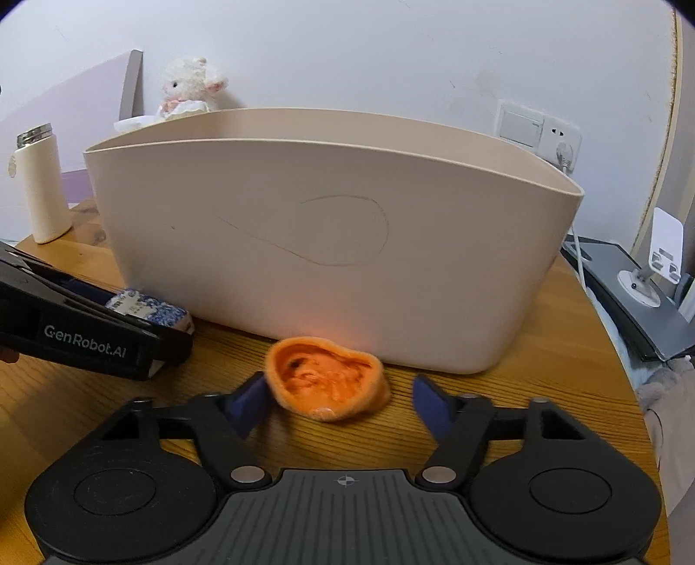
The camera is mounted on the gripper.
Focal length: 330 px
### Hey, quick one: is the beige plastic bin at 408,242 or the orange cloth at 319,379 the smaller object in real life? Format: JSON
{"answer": "orange cloth"}

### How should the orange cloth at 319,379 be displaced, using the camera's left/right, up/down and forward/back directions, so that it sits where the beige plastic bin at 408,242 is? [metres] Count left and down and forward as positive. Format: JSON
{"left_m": -0.036, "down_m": -0.059, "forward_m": -0.029}

